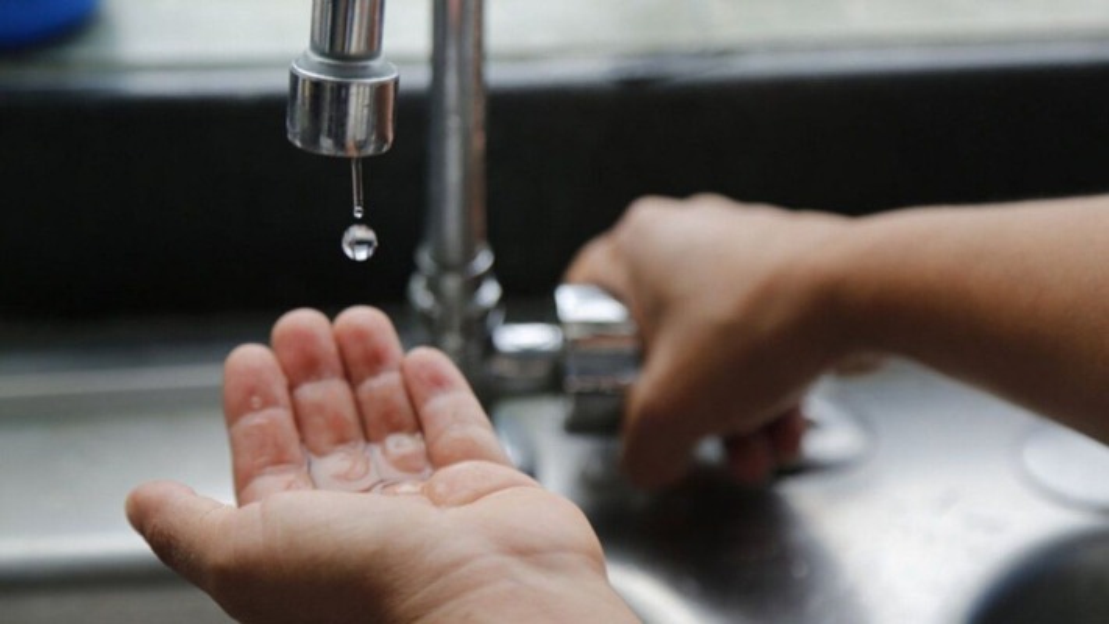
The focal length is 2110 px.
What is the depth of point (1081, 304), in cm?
63.8
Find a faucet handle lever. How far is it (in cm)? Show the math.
Pixel: (596, 356)
Opposite edges: (591, 286), (601, 431)
Span in the image = sqrt((601 - 591)^2 + (431 - 286)^2) = 145 px
Physical span ≈ 5.0 cm
Distance from the camera = focal length * physical span / span in the image = 2110 * 5.0 / 145 = 72.8 cm
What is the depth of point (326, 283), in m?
0.811
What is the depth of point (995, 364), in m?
0.666
